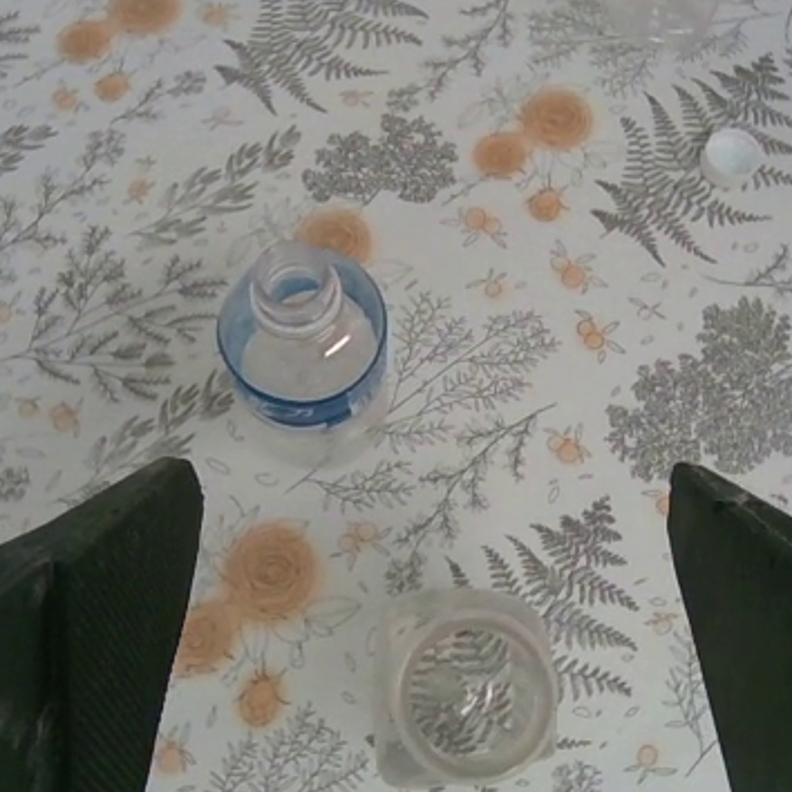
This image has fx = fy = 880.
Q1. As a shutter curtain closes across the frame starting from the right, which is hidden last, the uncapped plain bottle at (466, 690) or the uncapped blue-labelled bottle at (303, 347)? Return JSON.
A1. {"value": "the uncapped blue-labelled bottle"}

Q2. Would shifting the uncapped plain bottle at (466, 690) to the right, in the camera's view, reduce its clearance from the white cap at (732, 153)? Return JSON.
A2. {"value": "yes"}

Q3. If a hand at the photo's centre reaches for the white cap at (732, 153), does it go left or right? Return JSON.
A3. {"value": "right"}

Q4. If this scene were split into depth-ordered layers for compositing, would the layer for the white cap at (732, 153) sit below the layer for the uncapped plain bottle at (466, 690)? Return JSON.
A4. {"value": "yes"}

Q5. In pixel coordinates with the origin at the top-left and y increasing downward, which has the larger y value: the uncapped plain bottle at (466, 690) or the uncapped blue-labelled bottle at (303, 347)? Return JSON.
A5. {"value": "the uncapped plain bottle"}

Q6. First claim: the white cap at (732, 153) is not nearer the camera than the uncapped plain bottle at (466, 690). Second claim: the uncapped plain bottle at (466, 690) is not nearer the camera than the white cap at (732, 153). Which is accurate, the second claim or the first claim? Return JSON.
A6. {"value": "the first claim"}

